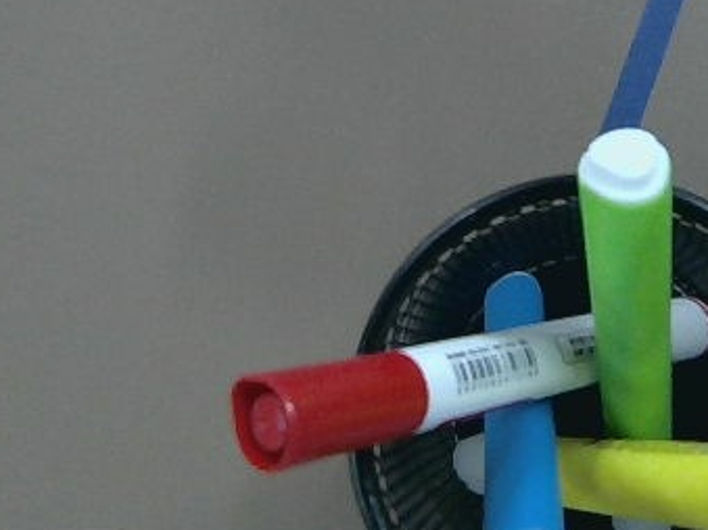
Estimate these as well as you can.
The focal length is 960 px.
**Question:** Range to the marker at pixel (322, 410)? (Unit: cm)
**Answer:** about 15.2 centimeters

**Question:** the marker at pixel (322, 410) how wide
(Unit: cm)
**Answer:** about 1.4 centimeters

